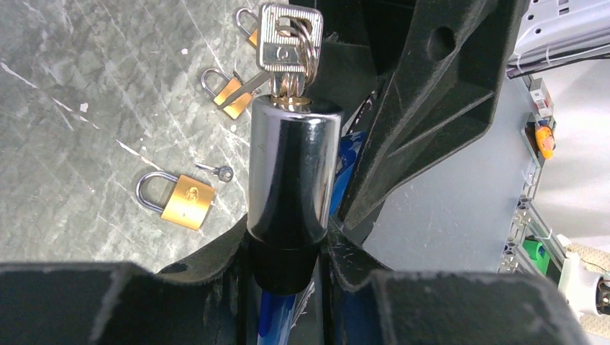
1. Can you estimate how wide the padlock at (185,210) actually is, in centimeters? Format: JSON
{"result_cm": 4.5}
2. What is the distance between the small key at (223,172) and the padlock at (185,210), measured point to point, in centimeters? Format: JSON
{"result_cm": 6.1}
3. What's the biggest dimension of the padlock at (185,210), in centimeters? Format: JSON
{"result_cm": 7.3}
